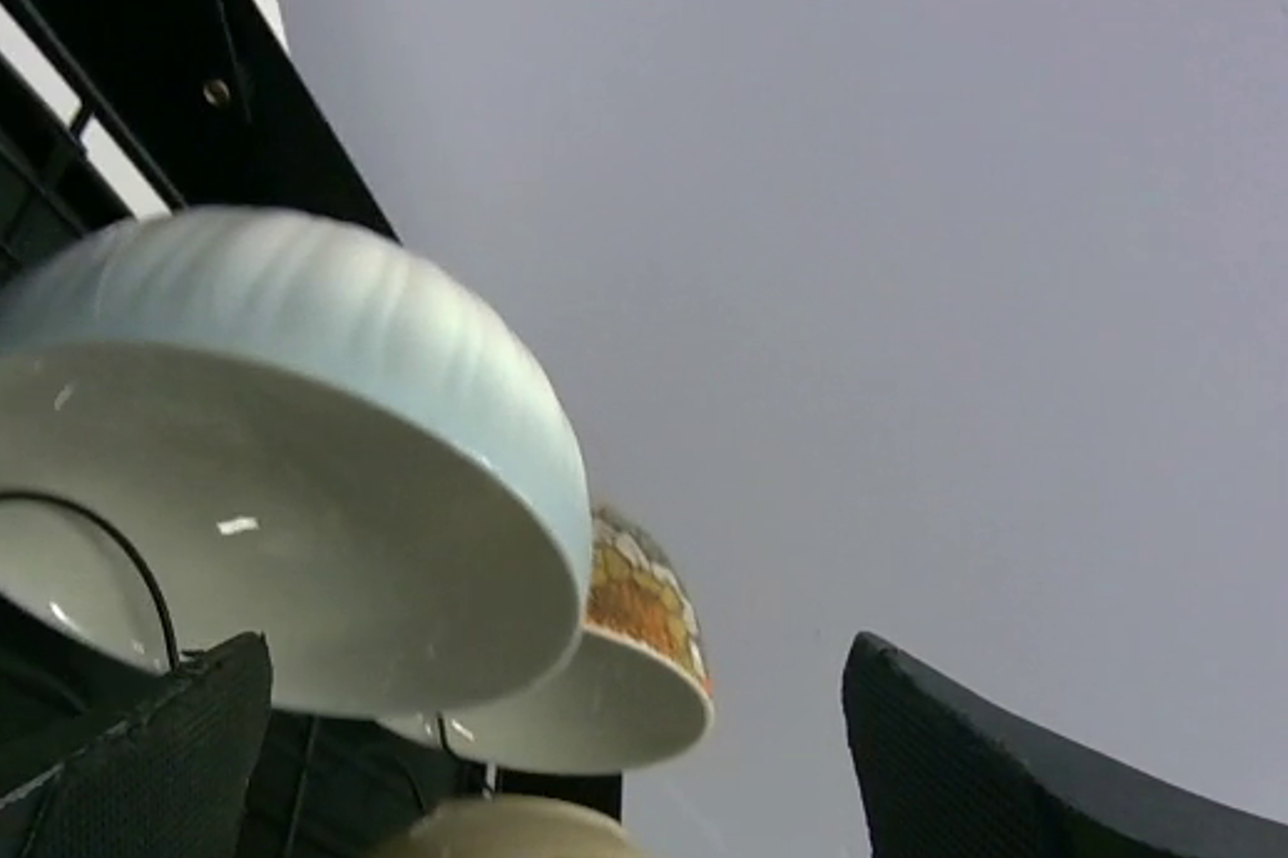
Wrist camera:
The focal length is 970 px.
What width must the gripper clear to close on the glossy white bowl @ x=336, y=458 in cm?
~10.2 centimetres.

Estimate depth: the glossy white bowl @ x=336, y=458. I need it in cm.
~14.5 centimetres.

